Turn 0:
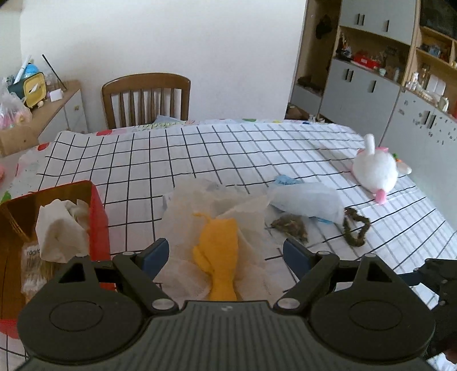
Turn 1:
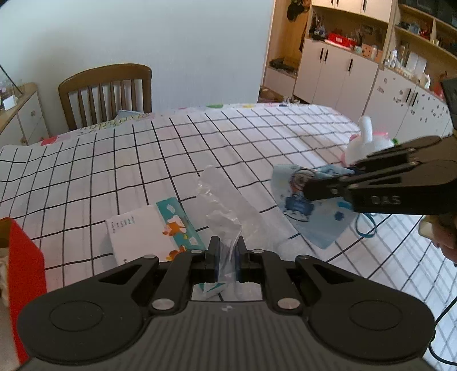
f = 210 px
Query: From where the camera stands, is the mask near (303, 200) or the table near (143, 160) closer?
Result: mask
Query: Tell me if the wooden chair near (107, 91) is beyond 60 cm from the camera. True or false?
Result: True
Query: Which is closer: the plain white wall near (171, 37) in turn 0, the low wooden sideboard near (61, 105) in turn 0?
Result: low wooden sideboard
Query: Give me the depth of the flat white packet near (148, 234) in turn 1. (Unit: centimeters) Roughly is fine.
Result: 19
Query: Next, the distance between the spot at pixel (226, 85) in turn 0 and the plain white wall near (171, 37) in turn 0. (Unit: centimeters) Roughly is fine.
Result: 43
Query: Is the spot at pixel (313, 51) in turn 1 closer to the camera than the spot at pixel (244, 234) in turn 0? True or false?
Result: False
